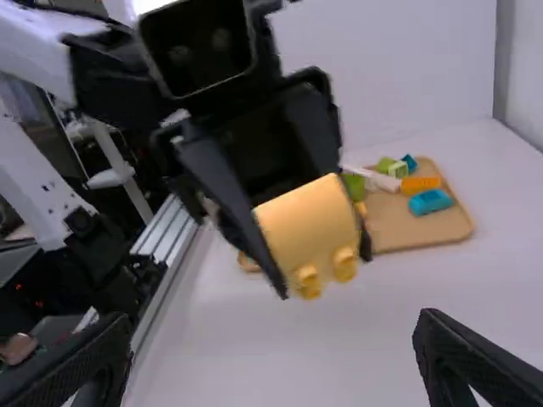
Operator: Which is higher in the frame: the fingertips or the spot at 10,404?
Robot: The fingertips.
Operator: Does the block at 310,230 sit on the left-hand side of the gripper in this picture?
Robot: No.
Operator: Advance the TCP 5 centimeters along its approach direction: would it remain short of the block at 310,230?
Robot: No.
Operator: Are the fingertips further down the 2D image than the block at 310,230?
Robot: Yes.
